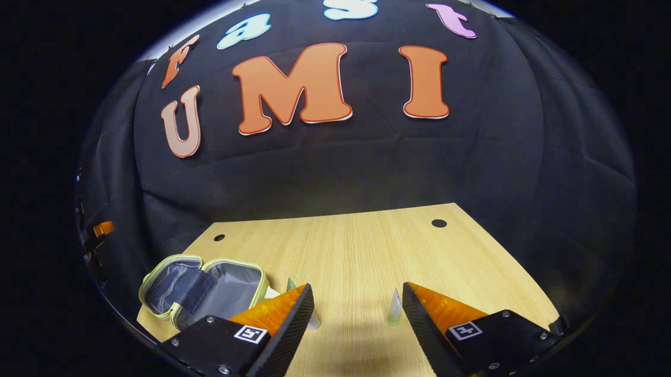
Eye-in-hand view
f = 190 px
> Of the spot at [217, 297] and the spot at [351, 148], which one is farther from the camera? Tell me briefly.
The spot at [351, 148] is deeper.
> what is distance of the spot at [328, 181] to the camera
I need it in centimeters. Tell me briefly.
Maybe 60.7cm.
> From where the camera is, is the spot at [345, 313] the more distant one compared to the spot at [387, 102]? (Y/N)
N
